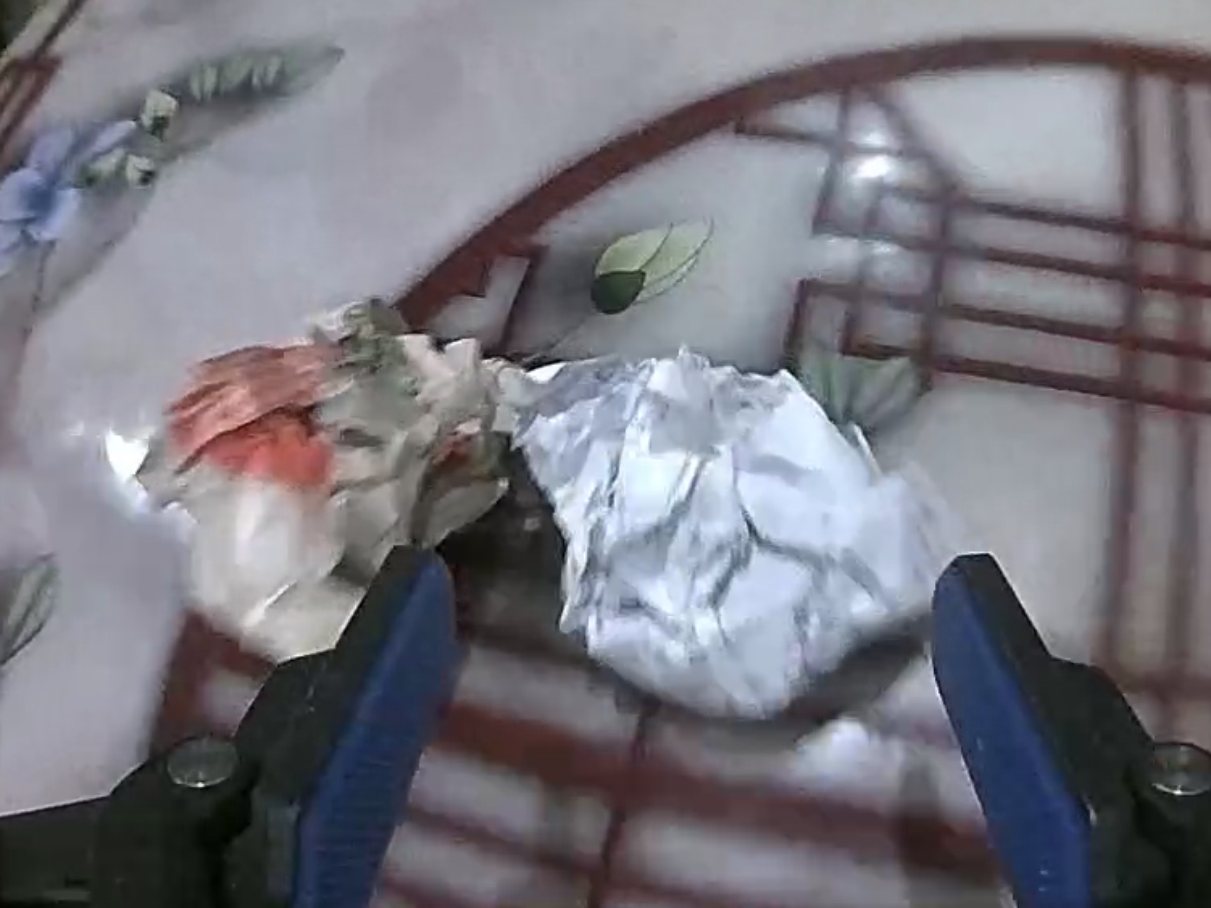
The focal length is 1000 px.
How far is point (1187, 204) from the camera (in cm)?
23.2
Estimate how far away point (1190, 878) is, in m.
0.06
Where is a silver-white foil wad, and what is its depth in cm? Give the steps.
Location: (736, 531)
Edges: (680, 348), (792, 704)
Span in the image = sqrt((792 - 680)**2 + (704 - 348)**2) = 373 px
Actual span ~ 6.4 cm
Depth = focal length * actual span / span in the image = 1000 * 6.4 / 373 = 17.2 cm
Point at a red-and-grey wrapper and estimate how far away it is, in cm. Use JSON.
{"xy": [316, 458], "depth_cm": 16.1}
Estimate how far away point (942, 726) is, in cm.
17.9
